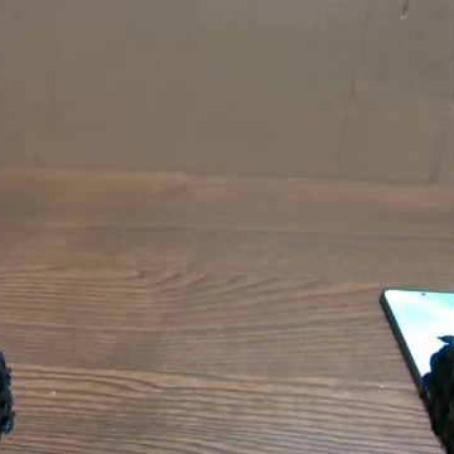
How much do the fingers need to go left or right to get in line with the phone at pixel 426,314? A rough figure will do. 19 centimeters to the right
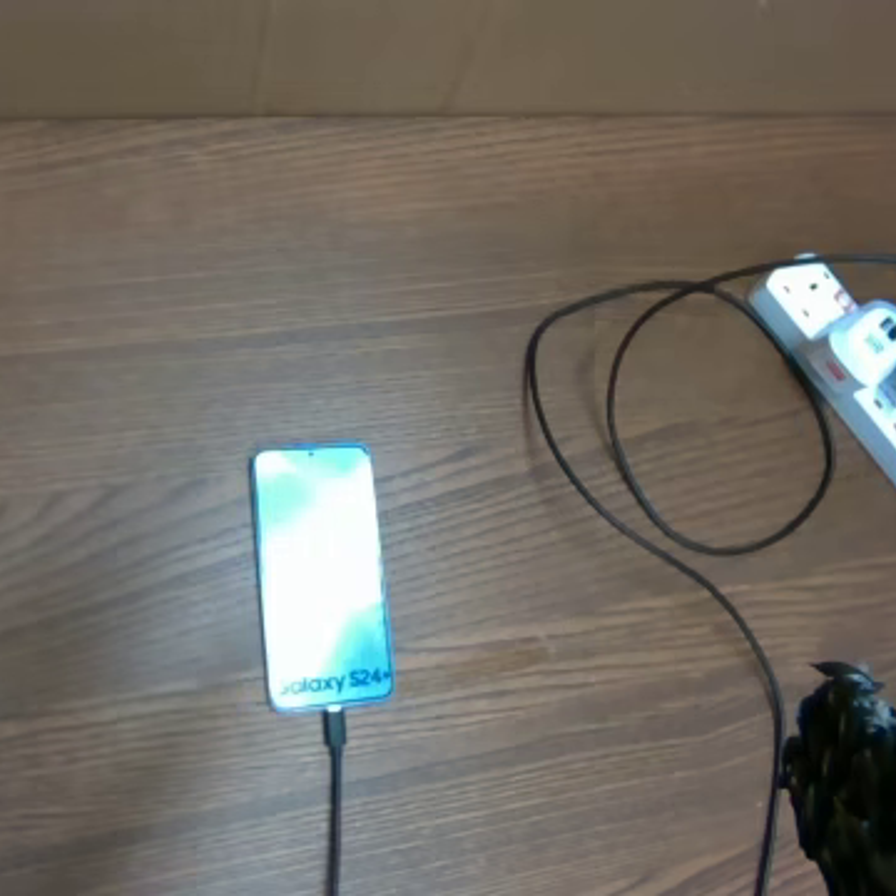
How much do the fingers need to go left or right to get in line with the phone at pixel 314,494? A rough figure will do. 3 centimeters to the left
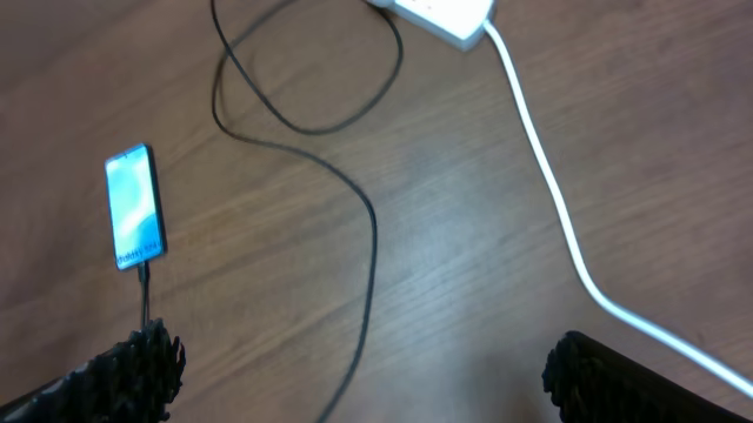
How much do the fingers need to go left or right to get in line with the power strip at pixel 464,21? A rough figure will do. 9 centimeters to the right
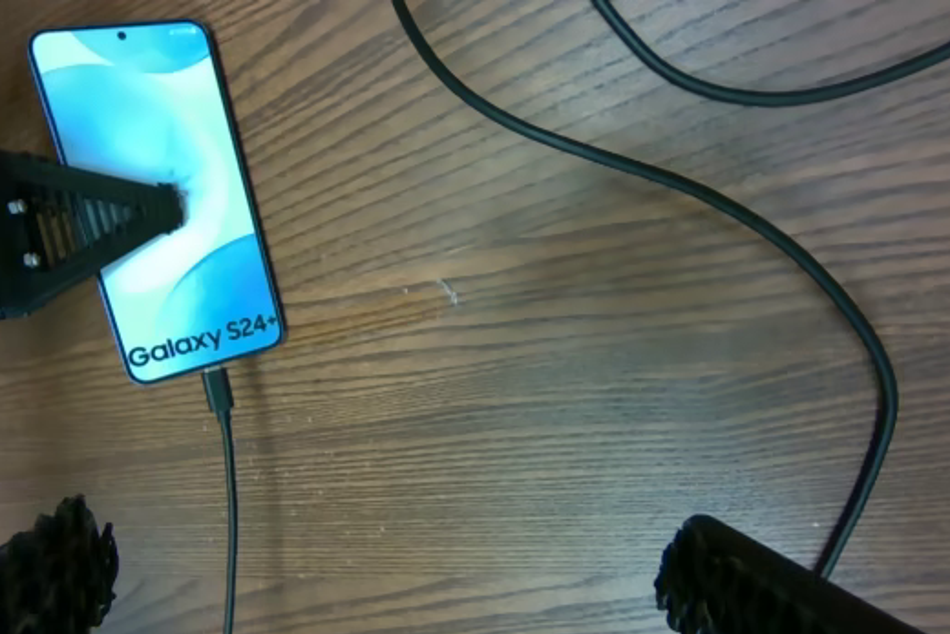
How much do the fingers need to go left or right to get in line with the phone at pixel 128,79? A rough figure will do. 12 centimeters to the left
